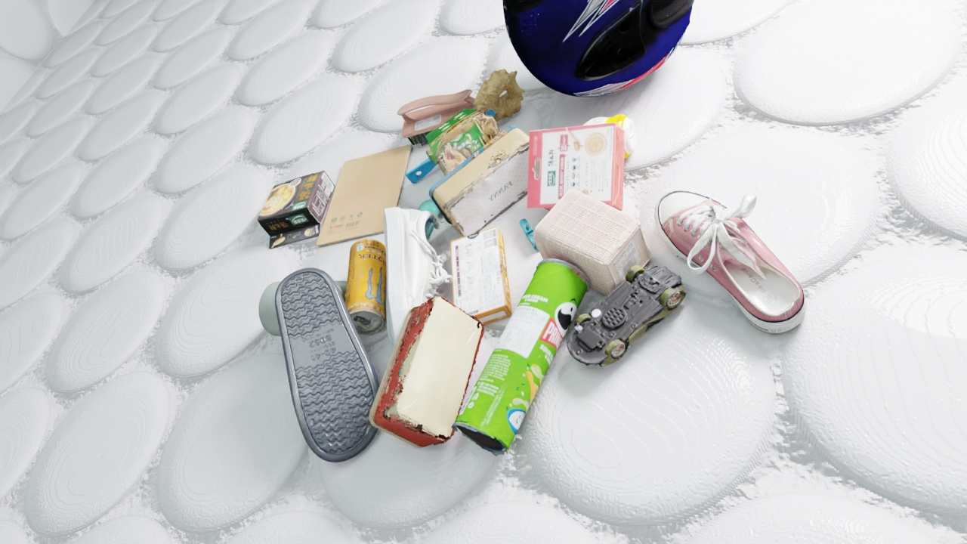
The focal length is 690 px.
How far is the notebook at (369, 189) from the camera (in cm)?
121.3
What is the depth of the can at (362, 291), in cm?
102.1
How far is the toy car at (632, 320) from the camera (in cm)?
80.8
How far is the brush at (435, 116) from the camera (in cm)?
121.1
